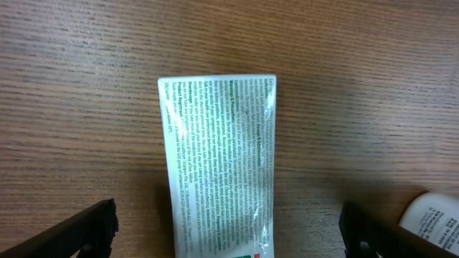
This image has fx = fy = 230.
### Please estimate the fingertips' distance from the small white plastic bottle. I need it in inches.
5.2 inches

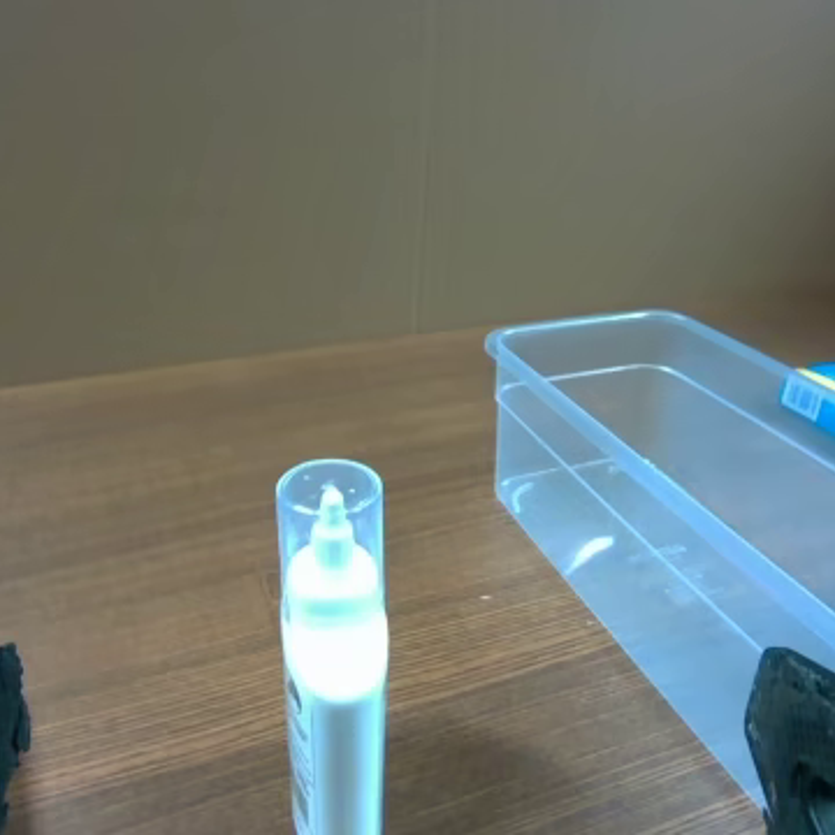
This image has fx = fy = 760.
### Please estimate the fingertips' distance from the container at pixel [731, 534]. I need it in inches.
7.6 inches

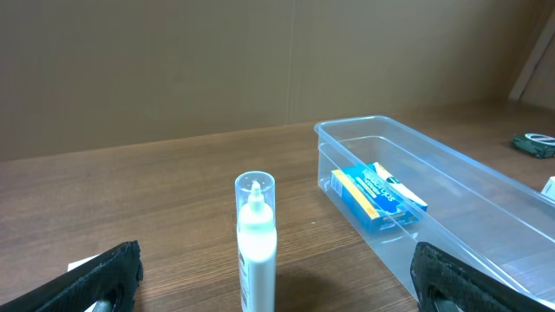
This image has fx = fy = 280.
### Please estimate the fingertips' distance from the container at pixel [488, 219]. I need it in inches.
12.8 inches

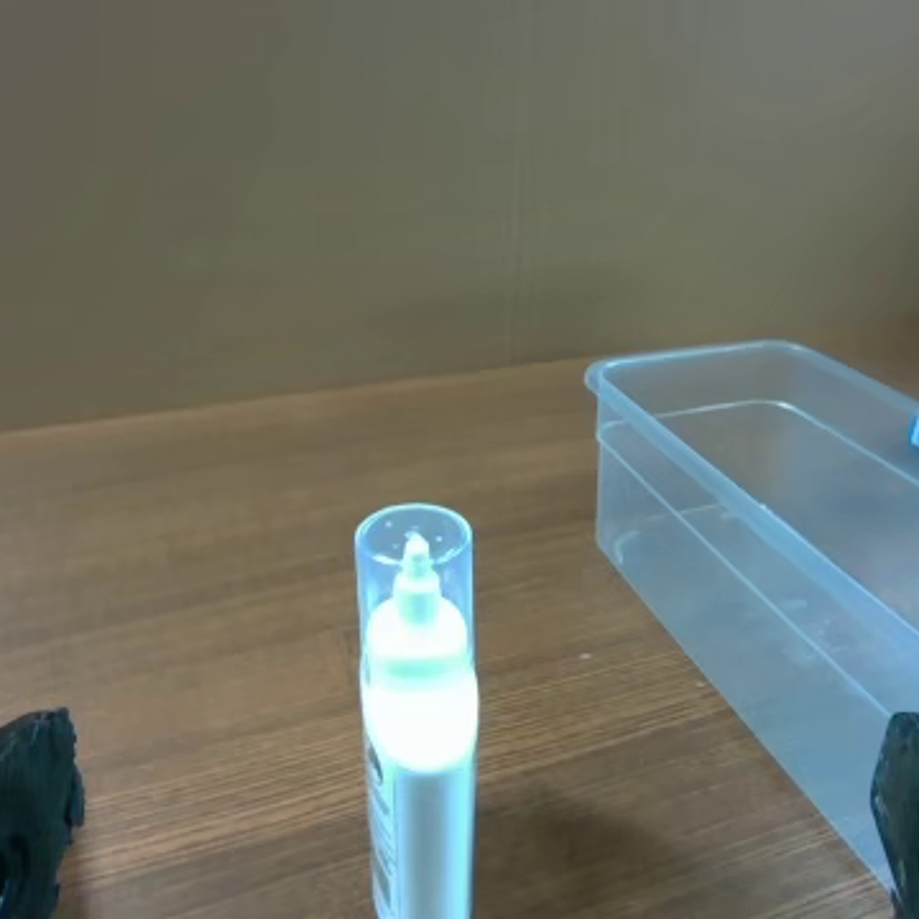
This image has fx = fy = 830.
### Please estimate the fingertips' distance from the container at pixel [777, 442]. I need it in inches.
15.6 inches

